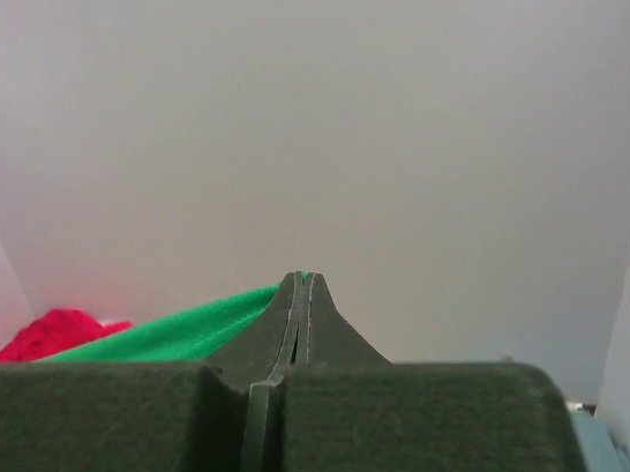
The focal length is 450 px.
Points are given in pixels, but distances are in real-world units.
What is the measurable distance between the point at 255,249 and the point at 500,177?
1.435 feet

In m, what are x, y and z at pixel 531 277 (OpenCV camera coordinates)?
(0.356, 0.068, 0.737)

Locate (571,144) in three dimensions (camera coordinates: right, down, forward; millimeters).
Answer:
(367, -130, 631)

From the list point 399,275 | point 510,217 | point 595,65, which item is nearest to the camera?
point 595,65

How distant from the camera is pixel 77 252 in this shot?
94.5 cm

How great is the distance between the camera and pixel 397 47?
627 millimetres

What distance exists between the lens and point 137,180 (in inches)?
32.68

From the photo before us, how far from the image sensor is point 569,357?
79.0 cm

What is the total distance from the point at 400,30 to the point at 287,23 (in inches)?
6.42

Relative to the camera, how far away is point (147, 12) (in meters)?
0.685

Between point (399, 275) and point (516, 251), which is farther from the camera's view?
point (399, 275)

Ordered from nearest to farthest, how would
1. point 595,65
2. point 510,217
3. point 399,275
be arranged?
point 595,65
point 510,217
point 399,275

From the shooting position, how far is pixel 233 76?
701mm

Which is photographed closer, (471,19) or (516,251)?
(471,19)

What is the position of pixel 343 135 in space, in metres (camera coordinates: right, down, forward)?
(0.044, -0.157, 0.703)

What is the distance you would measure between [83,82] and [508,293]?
2.641ft

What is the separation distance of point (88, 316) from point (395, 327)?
680 millimetres

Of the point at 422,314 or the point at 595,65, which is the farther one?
the point at 422,314

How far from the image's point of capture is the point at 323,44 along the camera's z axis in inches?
25.51

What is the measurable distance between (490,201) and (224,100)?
45.0cm

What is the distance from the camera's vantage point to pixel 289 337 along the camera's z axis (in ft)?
0.302

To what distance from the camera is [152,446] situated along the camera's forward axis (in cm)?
3.1

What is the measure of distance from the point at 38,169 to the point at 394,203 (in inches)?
26.71
